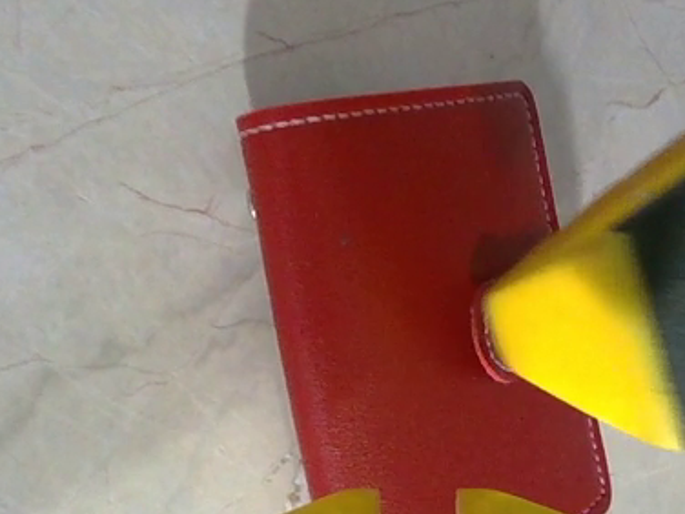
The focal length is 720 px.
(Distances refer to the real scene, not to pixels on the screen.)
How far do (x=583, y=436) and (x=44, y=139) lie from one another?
12.9 centimetres

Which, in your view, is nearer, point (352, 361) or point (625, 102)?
point (352, 361)

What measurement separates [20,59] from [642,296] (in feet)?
0.352

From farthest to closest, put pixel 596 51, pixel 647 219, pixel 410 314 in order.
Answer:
pixel 596 51
pixel 410 314
pixel 647 219

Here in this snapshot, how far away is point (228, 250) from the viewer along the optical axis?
0.142 meters

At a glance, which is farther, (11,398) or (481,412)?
(481,412)

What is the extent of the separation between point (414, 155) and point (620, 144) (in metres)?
0.093

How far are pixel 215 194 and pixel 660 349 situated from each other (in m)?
0.086

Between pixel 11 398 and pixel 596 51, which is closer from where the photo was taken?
pixel 11 398

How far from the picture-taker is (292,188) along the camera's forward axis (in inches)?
5.25

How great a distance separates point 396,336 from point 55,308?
0.061 meters

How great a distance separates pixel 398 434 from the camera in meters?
0.140

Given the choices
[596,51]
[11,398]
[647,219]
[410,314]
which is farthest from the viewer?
[596,51]

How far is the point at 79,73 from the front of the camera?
0.130 meters

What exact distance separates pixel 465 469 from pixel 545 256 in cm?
5.2

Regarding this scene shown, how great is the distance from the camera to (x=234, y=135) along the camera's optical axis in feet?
0.472

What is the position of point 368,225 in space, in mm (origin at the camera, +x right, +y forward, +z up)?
(5, 138, 6)

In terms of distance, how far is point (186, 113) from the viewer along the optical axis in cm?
13.9

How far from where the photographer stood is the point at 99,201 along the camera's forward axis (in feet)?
0.428

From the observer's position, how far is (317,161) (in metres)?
0.134

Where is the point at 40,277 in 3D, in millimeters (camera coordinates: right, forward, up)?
(-50, 125, -4)

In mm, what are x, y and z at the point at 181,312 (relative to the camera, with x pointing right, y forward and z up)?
(-30, 137, -10)

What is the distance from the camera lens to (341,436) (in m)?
0.135
